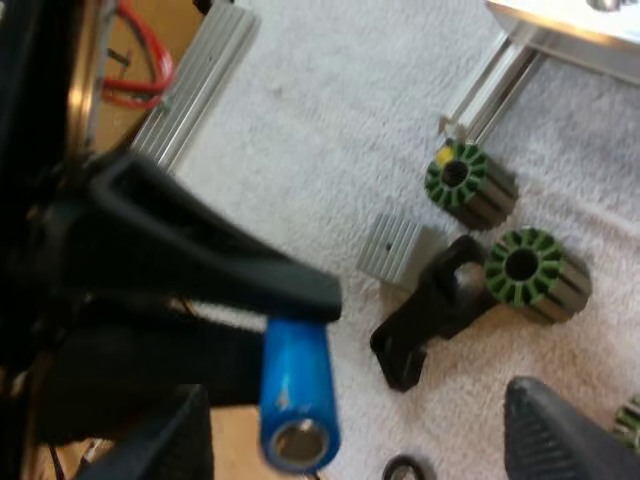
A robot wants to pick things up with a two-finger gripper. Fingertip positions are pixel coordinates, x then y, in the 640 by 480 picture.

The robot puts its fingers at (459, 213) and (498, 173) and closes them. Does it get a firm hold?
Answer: No

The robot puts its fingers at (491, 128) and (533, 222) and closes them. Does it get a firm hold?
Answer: No

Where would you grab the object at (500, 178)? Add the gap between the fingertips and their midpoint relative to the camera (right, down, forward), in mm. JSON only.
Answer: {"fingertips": [[443, 233], [514, 152]], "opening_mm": 62, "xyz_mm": [88, -33, 359]}

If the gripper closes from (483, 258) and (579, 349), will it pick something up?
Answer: Yes

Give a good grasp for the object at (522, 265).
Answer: [[507, 329], [585, 233]]

